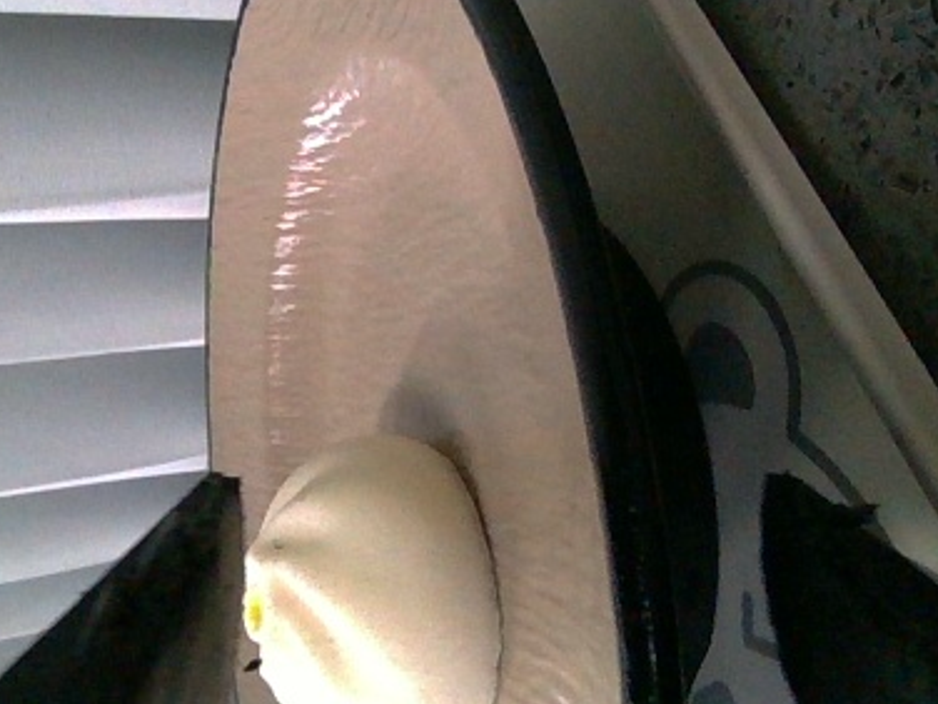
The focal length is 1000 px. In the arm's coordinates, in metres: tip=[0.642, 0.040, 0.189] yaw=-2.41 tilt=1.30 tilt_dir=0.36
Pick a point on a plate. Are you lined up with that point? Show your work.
Plate: at (352, 295)
Going straight down, the gripper lands at: (477, 502)
Offset right in the picture ≈ -0.140 m
Offset up in the picture ≈ -0.005 m (as if seen from straight overhead; perspective puts the point's pixel above the landing spot)
Picture right, in the arm's axes = (cos(yaw), sin(yaw)) = (cos(-2.41), sin(-2.41)) = (-0.744, -0.668)
Picture up, in the arm's axes = (-sin(yaw), cos(yaw)) = (0.668, -0.744)
Move = offset right × picture right + offset up × picture up = -0.140 × (-0.744, -0.668) + (-0.005) × (0.668, -0.744) = (0.101, 0.097) m
Target = tip + move = (0.642, 0.040) + (0.101, 0.097) = (0.743, 0.137) m
Length of the move = √(0.101² + 0.097²) = 0.140 m
Lined up (within 0.02 m)? 0.140 ≥ 0.02, so no
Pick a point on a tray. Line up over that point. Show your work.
Tray: at (699, 168)
Going straight down, the gripper lands at: (477, 502)
Offset right in the picture ≈ -0.036 m (as if seen from straight overhead; perspective puts the point's pixel right of the landing spot)
Offset up in the picture ≈ 0.032 m
Picture right, in the arm's axes = (cos(yaw), sin(yaw)) = (cos(-2.41), sin(-2.41)) = (-0.744, -0.668)
Picture up, in the arm's axes = (-sin(yaw), cos(yaw)) = (0.668, -0.744)
Move = offset right × picture right + offset up × picture up = -0.036 × (-0.744, -0.668) + 0.032 × (0.668, -0.744) = (0.048, 0.000) m
Target = tip + move = (0.642, 0.040) + (0.048, 0.000) = (0.690, 0.040) m
Length of the move = √(0.048² + 0.000²) = 0.048 m
Lined up already (within 0.02 m)? 0.048 ≥ 0.02, so no
